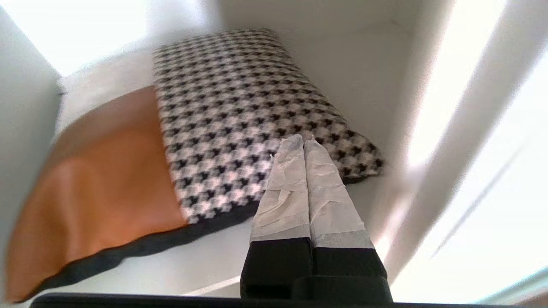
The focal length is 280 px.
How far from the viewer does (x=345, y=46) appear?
0.606 m

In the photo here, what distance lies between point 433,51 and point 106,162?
0.593 meters

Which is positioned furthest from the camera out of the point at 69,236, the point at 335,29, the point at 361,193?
the point at 335,29

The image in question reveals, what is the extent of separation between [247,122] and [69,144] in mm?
209

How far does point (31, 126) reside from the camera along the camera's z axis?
1.357 feet

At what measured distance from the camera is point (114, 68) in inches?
18.98

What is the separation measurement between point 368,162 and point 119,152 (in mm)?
281

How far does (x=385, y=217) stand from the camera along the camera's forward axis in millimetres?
348

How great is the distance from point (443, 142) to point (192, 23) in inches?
17.91

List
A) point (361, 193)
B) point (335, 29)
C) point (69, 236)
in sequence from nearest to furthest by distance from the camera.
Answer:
point (69, 236), point (361, 193), point (335, 29)

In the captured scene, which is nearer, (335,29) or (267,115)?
(267,115)

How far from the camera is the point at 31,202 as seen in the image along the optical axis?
27.4 centimetres

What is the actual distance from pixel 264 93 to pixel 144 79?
0.205m

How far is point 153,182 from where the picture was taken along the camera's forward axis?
0.941ft

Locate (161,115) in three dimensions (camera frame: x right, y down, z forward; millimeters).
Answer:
(-139, -53, 349)

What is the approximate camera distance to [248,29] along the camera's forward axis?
525 millimetres

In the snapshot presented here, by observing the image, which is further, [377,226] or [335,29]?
[335,29]

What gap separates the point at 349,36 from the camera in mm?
608

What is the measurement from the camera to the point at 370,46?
0.603m

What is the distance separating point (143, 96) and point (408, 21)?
54.8 cm

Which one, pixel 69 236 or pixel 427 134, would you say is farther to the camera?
pixel 427 134

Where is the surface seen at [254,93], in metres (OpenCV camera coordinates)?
(-0.025, -0.085, 0.371)

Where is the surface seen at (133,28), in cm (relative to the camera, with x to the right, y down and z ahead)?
(-23.2, -21.7, 46.6)
